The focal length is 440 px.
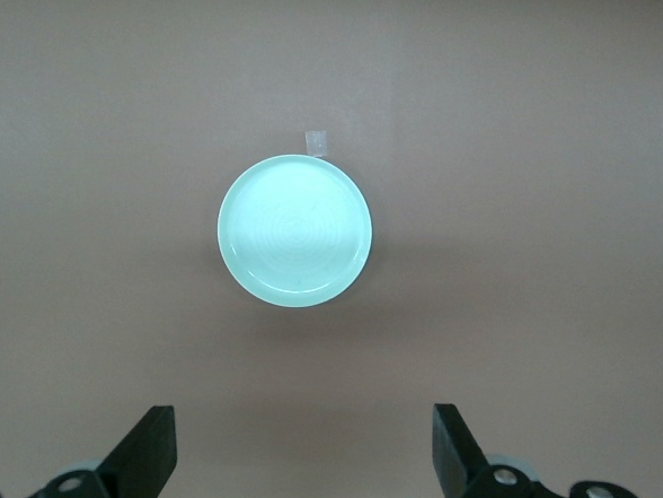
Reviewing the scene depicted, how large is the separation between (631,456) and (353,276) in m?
0.47

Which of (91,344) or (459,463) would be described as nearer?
(459,463)

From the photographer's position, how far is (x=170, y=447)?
148 millimetres

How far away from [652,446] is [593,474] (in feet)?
0.29

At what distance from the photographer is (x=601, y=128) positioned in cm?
51.8

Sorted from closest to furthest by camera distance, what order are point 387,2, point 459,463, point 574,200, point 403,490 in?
point 459,463, point 387,2, point 574,200, point 403,490

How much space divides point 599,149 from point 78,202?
0.64 m

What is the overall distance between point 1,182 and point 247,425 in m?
0.43

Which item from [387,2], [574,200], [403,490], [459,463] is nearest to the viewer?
[459,463]

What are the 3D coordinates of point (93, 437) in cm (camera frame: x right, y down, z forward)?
(-32.4, 25.6, 58.9)

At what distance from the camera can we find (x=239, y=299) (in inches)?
21.86

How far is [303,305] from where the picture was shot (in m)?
0.54

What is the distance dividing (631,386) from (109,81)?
76.5 centimetres

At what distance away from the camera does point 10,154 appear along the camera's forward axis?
52.0 cm

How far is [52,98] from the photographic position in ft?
1.67

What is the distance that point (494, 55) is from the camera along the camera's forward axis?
503 millimetres

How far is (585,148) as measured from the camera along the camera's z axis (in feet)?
1.71

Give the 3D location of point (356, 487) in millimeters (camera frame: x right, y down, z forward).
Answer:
(35, 331, 604)

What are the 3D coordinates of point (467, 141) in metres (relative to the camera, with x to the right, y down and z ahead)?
(0.162, -0.128, 0.521)

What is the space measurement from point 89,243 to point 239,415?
293mm

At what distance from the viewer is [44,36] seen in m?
0.50

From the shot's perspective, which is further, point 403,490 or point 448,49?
point 403,490

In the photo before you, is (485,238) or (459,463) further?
(485,238)
